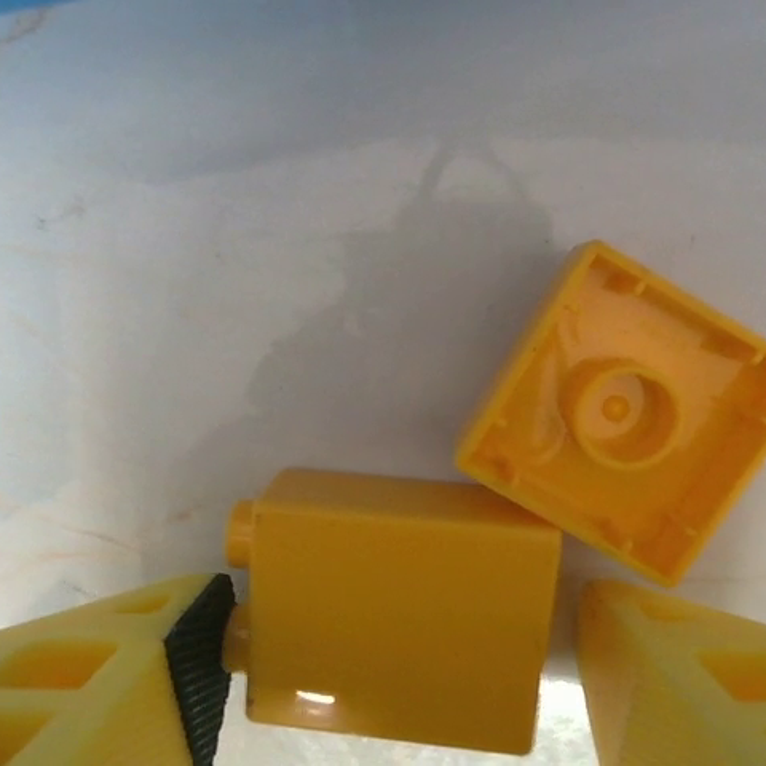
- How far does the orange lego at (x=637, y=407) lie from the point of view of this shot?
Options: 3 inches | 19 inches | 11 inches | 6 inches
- 3 inches
